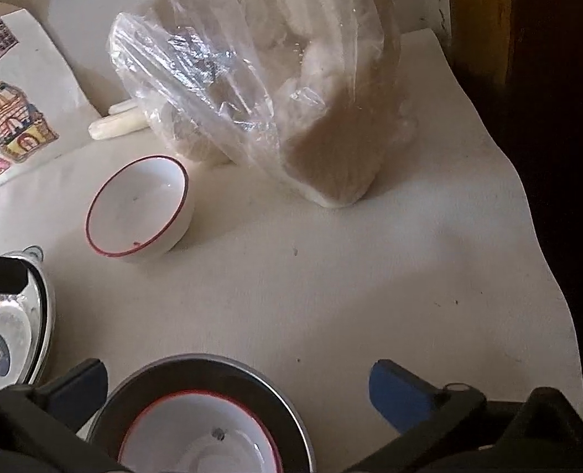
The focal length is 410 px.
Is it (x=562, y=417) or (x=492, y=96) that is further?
(x=492, y=96)

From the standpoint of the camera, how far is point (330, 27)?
8.78 inches

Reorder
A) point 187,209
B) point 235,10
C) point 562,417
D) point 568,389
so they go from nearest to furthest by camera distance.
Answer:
point 562,417, point 568,389, point 235,10, point 187,209

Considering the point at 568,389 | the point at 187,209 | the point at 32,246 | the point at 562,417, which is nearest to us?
the point at 562,417

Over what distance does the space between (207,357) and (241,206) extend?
14.2 cm

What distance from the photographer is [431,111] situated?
30.8cm

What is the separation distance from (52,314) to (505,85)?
38.9cm

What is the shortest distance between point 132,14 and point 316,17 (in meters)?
0.119

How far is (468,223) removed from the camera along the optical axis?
0.252 meters

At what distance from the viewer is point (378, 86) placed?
0.790 ft

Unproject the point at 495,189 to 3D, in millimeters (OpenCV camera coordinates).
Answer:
(142, -34, 257)

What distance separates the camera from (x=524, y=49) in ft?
0.785

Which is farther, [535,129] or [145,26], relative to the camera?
[535,129]

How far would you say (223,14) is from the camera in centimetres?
21.5

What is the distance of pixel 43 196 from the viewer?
392 mm

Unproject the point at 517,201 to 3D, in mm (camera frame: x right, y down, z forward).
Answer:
(155, -26, 247)

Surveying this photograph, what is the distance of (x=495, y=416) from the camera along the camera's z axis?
0.079m

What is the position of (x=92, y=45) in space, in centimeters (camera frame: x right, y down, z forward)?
(-18.6, -19.1, 33.1)

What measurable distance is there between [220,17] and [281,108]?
68 millimetres

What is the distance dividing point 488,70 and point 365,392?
0.259m

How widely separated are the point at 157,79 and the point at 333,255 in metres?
0.177

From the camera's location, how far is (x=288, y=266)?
272 mm

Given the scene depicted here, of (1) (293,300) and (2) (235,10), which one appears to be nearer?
(2) (235,10)
